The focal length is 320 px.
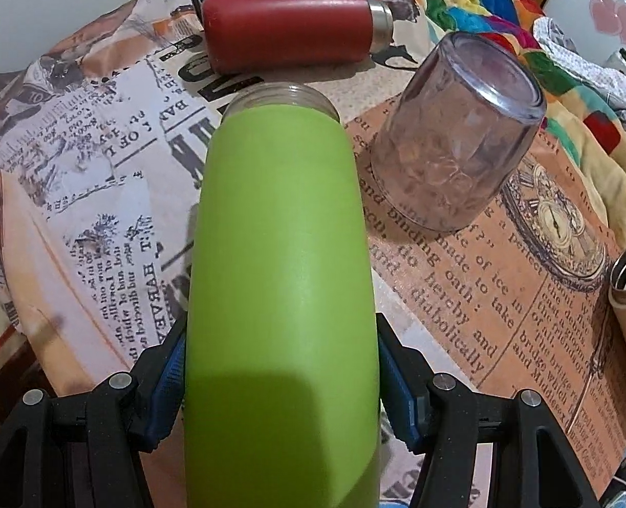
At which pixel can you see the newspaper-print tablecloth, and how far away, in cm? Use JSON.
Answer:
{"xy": [93, 148], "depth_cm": 15.7}

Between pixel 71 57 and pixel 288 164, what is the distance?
0.40m

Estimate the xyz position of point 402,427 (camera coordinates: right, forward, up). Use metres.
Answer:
(0.025, 0.074, -0.047)

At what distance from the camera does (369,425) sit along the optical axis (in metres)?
0.08

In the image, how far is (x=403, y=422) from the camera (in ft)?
0.24

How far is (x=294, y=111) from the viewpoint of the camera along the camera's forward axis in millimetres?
112

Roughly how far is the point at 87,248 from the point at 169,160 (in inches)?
2.64

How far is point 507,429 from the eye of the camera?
0.07m

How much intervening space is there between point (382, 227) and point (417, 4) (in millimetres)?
377

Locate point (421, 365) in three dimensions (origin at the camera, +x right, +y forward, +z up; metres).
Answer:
(0.033, 0.087, -0.033)

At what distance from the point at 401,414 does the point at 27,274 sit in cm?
19.3

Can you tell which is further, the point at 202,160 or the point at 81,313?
the point at 202,160

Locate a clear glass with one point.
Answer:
(457, 133)

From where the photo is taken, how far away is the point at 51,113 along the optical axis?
0.666ft

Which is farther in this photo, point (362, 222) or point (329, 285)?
point (362, 222)

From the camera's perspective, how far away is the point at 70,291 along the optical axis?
4.95 inches

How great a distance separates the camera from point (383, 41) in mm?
180

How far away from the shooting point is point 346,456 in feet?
0.24

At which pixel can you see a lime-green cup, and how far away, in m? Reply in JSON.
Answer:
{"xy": [283, 291], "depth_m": 0.085}

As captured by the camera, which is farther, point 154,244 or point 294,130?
point 154,244
